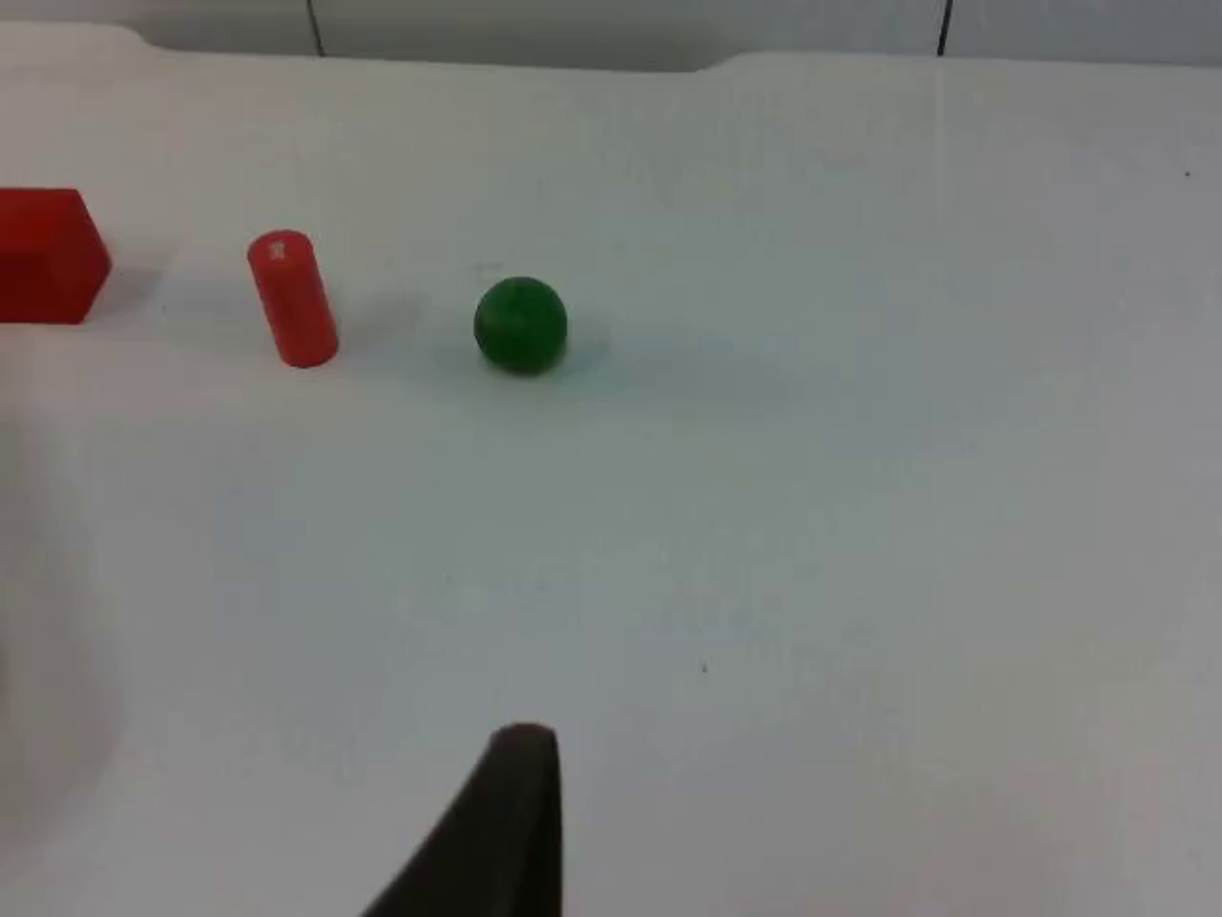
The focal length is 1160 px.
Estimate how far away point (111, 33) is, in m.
0.785
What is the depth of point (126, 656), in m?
0.455
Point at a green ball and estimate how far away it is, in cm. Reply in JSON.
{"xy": [518, 323], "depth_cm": 52.9}
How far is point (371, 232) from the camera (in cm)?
63.1
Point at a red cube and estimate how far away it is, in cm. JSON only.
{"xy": [48, 253], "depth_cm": 55.8}
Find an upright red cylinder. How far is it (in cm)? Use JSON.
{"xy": [291, 298], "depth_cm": 52.9}
